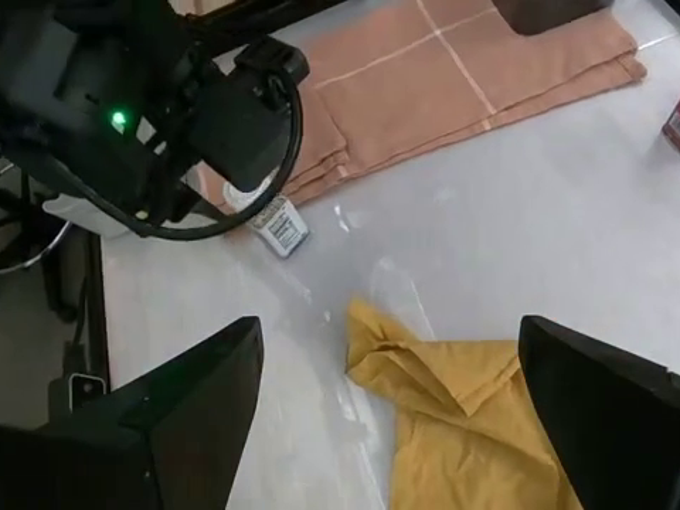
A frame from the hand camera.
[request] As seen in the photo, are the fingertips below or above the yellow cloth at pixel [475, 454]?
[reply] above
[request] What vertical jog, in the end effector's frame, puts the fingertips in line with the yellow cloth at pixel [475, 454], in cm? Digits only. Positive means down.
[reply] +22.8
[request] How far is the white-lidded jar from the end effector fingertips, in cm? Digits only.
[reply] 37.2
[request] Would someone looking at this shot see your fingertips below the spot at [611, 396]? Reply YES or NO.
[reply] NO
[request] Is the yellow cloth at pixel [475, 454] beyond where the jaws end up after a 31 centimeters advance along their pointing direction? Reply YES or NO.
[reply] NO
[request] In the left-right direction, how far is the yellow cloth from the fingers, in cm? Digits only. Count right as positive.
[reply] +8.9
